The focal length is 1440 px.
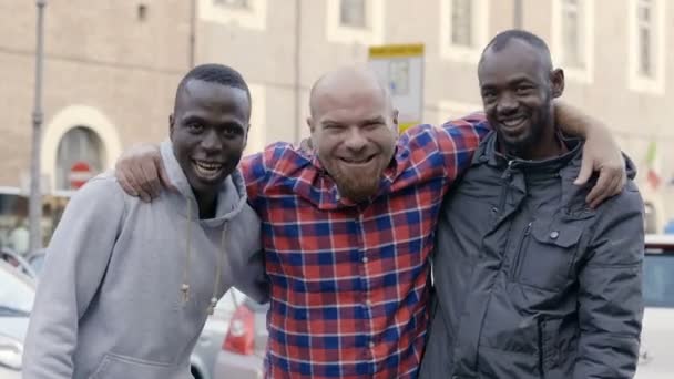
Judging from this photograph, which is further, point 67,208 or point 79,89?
point 79,89

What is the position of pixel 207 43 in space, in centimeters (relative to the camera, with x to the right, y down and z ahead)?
(-255, -288, 2841)

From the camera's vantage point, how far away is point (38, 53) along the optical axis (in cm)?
2422

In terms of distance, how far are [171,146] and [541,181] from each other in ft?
3.63

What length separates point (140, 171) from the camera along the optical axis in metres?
4.14

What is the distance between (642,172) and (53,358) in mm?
37589

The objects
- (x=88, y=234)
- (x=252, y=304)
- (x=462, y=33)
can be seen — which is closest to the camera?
(x=88, y=234)

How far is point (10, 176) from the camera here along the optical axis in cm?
2562

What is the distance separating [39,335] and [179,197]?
573mm

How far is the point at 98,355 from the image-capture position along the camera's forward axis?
4.05 meters

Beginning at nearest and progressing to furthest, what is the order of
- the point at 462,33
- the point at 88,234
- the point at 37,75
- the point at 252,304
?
the point at 88,234
the point at 252,304
the point at 37,75
the point at 462,33

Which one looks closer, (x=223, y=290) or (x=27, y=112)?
(x=223, y=290)

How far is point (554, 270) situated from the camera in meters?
4.14

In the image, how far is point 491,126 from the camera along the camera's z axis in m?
4.45

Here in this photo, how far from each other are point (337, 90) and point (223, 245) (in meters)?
0.59

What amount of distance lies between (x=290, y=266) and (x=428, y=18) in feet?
97.6

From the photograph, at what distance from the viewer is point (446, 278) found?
443 centimetres

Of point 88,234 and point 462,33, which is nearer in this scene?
point 88,234

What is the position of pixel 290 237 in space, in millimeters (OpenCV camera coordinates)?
(-145, 152, 4531)

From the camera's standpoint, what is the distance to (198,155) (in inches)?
163

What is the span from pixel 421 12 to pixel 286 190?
29.4 metres

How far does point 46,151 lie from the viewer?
26.0 metres

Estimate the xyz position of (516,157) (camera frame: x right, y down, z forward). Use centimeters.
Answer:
(54, -10, 434)
